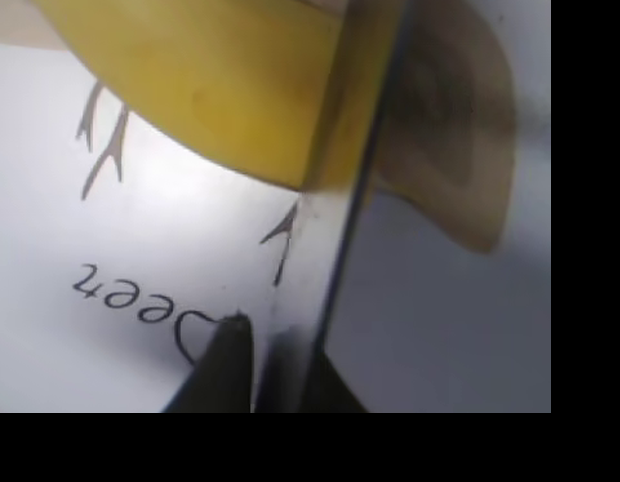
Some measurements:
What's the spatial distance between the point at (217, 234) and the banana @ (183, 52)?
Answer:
~49 mm
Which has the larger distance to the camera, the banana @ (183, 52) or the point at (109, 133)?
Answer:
The point at (109, 133)
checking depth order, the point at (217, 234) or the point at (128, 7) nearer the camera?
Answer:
The point at (128, 7)
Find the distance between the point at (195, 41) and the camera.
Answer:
~119 mm
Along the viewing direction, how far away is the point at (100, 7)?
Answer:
~122 mm
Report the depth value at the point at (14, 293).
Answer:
~158 mm
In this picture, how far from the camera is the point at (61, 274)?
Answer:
~157 mm
